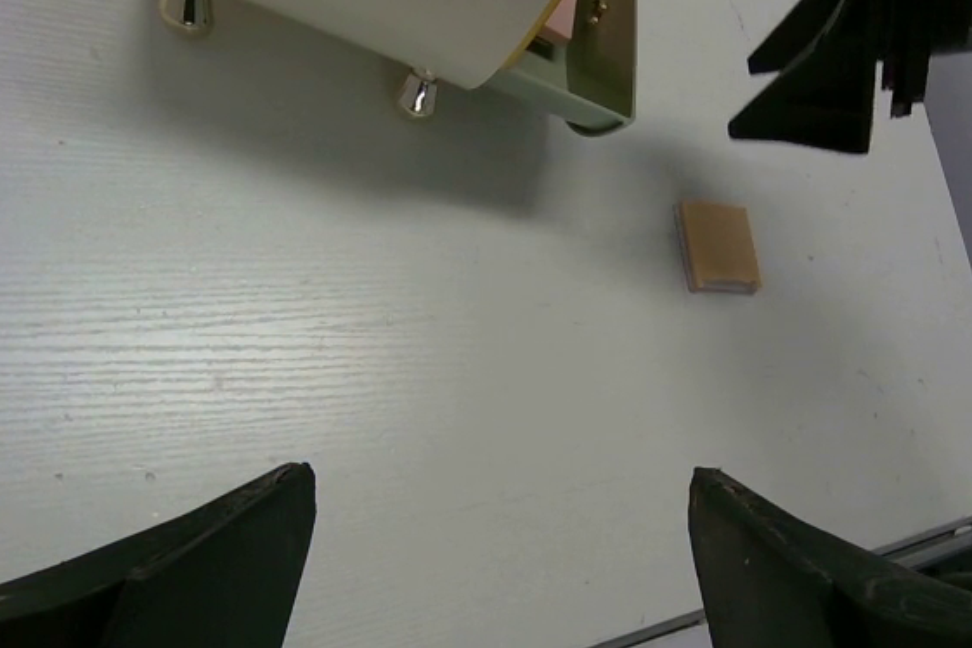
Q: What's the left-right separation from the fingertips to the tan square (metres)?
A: 0.15 m right
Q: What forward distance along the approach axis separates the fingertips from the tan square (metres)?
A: roughly 0.33 m
